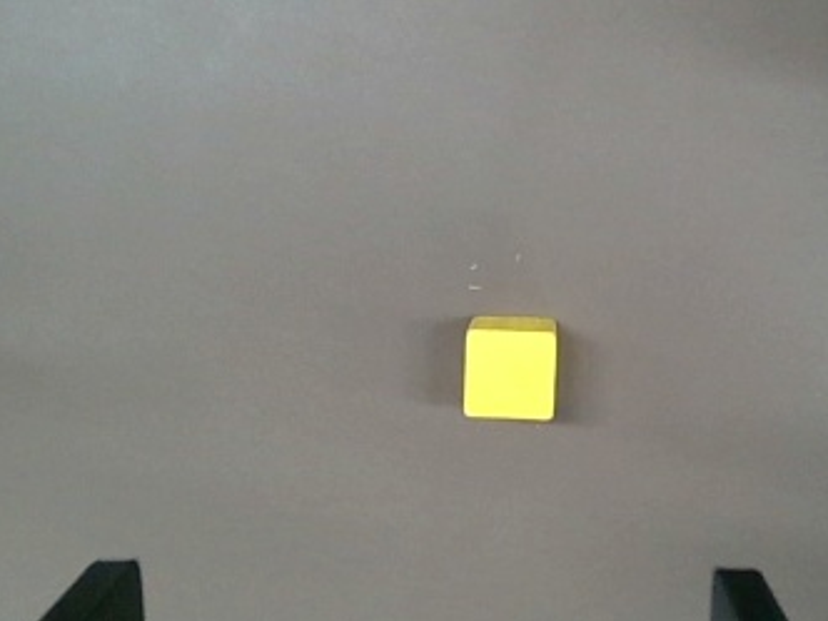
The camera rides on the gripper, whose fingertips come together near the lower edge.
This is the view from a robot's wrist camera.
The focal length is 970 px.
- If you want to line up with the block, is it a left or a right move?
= right
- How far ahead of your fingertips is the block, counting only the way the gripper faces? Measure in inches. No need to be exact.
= 14
